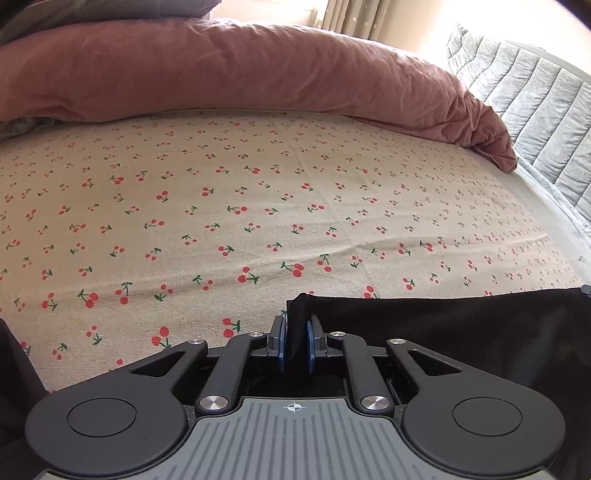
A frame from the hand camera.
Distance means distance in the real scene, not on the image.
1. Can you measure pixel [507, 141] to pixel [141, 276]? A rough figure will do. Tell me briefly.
Looks like 1035 mm.
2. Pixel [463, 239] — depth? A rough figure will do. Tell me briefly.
Somewhere near 307 mm.
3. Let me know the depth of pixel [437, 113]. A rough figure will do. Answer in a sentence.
It's roughly 591 mm from the lens.
